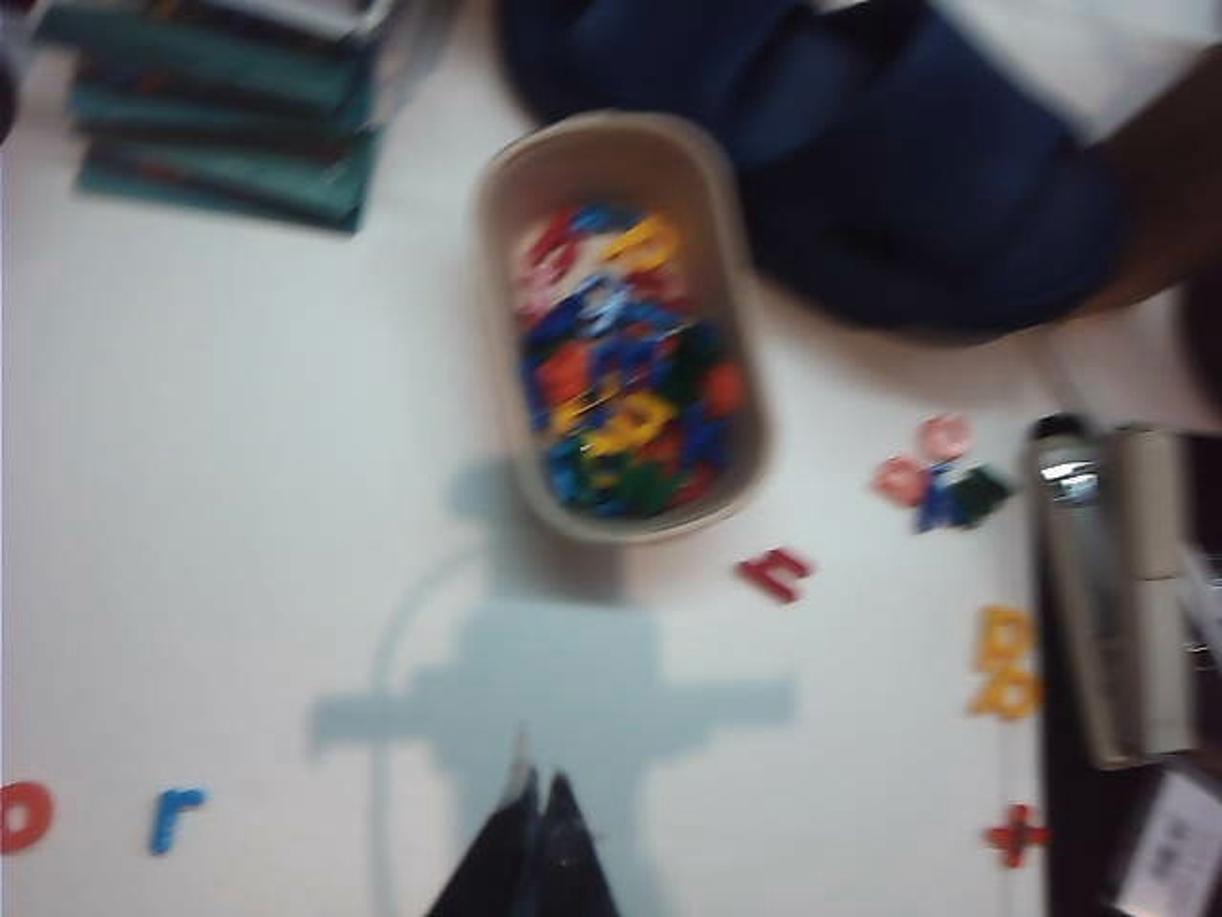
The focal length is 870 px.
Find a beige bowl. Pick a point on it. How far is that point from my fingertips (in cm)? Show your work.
Where the fingertips would meet: at (540, 794), depth: about 9.6 cm
Beige bowl: at (745, 411), depth: about 39.4 cm
Forward = object depth - fingertip depth = 39.4 - 9.6 = 29.8 cm
Right of the fingertips: about 6.5 cm
Down from the fingertips: about -5.7 cm
Straight-line distance = sqrt(forward^2 + right^2 + down^2) = sqrt(29.8^2 + 6.5^2 + (-5.7)^2) = 31.0 cm
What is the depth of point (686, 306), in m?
0.433
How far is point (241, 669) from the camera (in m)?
0.369
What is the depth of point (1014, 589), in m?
0.443
